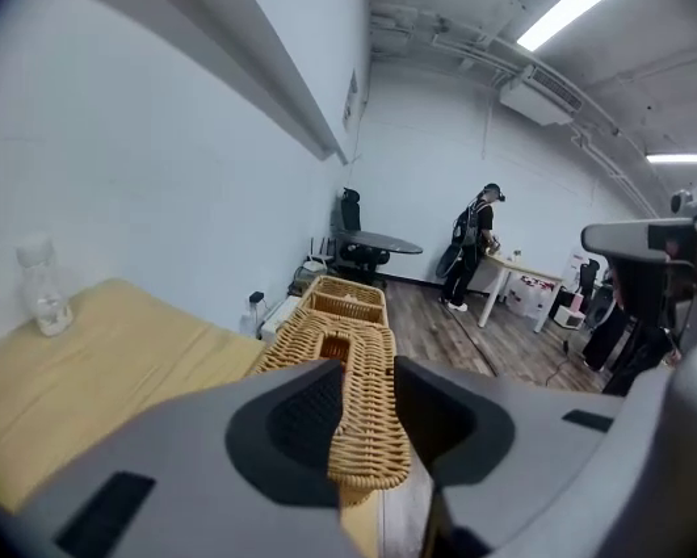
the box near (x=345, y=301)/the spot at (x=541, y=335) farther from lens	The spot at (x=541, y=335)
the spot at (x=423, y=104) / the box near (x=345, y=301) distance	3.00 m
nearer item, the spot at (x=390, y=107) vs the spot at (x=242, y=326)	The spot at (x=242, y=326)
